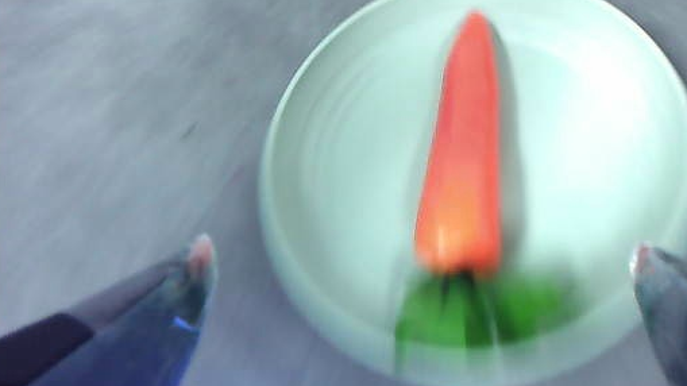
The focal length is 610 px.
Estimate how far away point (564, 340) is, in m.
0.259
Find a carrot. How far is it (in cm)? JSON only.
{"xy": [464, 145], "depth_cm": 26.7}
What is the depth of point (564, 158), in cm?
29.0
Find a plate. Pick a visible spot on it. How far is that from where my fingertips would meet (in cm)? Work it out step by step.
Where the fingertips would meet: pixel (427, 258), depth ≈ 13.4 cm
Plate: pixel (593, 130), depth ≈ 29.1 cm
Forward = object depth − fingertip depth = 29.1 − 13.4 = 15.7 cm
Right of the fingertips ≈ 7.9 cm
Down from the fingertips ≈ -3.1 cm
Total distance = √(forward² + right² + down²) = √(15.7² + 7.9² + (-3.1)²) = 17.8 cm
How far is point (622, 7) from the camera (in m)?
0.316
